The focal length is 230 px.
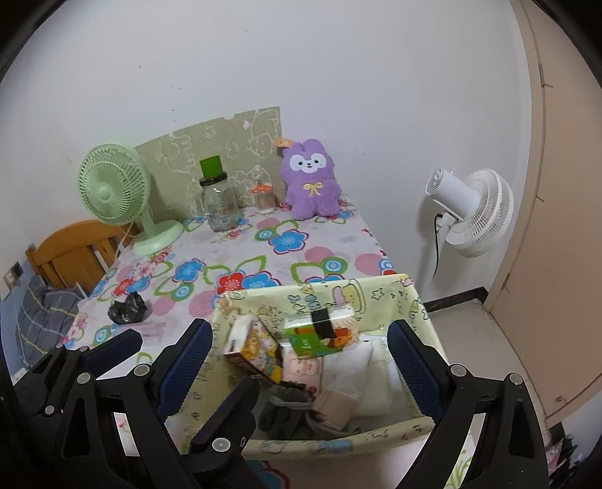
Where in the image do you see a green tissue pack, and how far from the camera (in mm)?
[320,335], 219 mm

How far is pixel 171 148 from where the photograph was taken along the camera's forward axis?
555mm

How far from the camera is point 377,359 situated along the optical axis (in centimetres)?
21.1

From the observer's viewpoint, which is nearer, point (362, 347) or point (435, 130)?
point (362, 347)

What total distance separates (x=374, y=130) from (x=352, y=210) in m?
0.265

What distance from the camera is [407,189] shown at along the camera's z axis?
69.2 centimetres

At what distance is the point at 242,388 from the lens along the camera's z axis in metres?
0.093

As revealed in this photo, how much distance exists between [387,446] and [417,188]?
0.768 metres

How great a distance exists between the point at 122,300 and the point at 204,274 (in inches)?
8.31

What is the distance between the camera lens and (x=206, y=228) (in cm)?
60.8

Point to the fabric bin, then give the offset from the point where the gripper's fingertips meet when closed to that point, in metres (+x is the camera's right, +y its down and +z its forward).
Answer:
(408, 301), offset (0.105, 0.005, 0.074)

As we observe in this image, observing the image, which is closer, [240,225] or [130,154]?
[130,154]

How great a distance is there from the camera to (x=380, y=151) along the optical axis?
2.020 feet

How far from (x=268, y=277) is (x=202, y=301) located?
12.3 cm

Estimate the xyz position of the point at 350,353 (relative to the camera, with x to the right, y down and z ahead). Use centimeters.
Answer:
(5.1, 9.5, 21.3)

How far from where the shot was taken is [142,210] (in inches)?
18.51

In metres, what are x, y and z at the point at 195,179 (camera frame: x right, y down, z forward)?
(-0.315, -0.238, 0.622)

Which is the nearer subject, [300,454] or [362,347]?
[300,454]

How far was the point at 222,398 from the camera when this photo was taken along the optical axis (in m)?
0.167

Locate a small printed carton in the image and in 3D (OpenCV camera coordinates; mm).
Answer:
(250, 348), at (-45, 84, 201)
